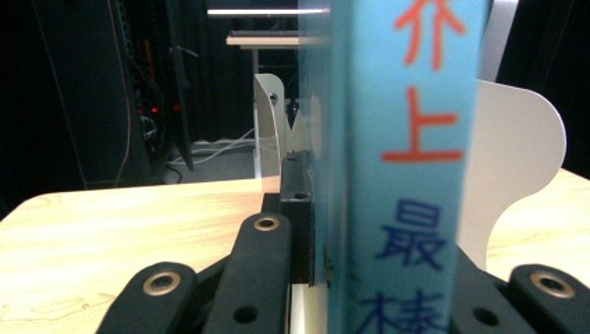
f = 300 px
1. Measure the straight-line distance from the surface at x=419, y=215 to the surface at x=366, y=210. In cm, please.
0.7 centimeters
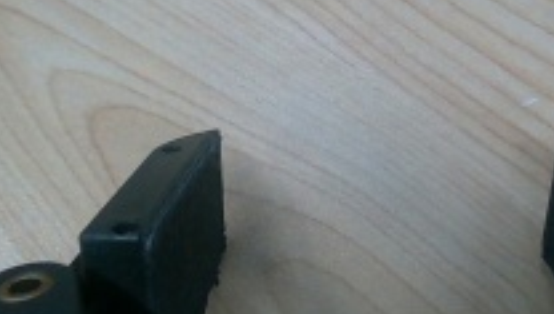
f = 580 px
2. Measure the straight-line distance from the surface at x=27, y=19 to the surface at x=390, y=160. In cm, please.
9.3 centimeters
